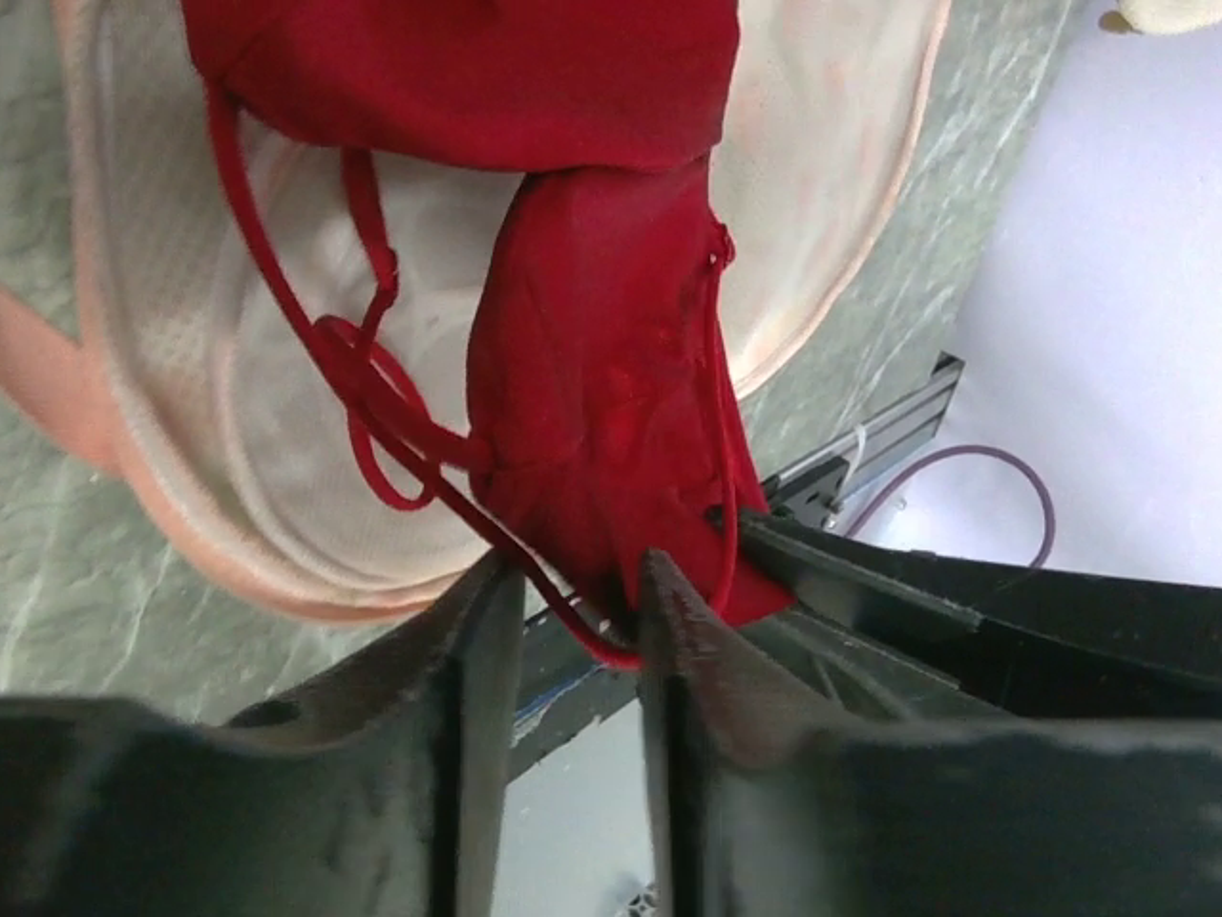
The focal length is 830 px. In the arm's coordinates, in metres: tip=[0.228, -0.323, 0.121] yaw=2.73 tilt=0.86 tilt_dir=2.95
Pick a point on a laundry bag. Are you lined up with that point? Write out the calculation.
Laundry bag: at (594, 151)
Spot straight below the gripper: (507, 510)
Offset right in the image ≈ 0.044 m
Offset up in the image ≈ 0.053 m
Image right, in the arm's axes = (cos(yaw), sin(yaw)) = (cos(2.73), sin(2.73)) = (-0.916, 0.400)
Image up, in the arm's axes = (-sin(yaw), cos(yaw)) = (-0.400, -0.916)
Move = offset right * image right + offset up * image up = 0.044 * (-0.916, 0.400) + 0.053 * (-0.400, -0.916) = (-0.062, -0.031) m
New position = tip + move = (0.228, -0.323) + (-0.062, -0.031) = (0.166, -0.354) m
Length of the move = sqrt((-0.062)^2 + (-0.031)^2) = 0.069 m
Lined up (within 0.02 m)? 0.069 >= 0.02, so no
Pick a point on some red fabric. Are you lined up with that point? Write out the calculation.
Red fabric: at (562, 90)
Spot straight below the gripper: (507, 510)
Offset right in the image ≈ 0.042 m
Offset up in the image ≈ 0.063 m
Image right, in the arm's axes = (cos(yaw), sin(yaw)) = (cos(2.73), sin(2.73)) = (-0.916, 0.400)
Image up, in the arm's axes = (-sin(yaw), cos(yaw)) = (-0.400, -0.916)
Move = offset right * image right + offset up * image up = 0.042 * (-0.916, 0.400) + 0.063 * (-0.400, -0.916) = (-0.064, -0.041) m
New position = tip + move = (0.228, -0.323) + (-0.064, -0.041) = (0.164, -0.364) m
Length of the move = sqrt((-0.064)^2 + (-0.041)^2) = 0.076 m
Lined up (within 0.02 m)? 0.076 >= 0.02, so no
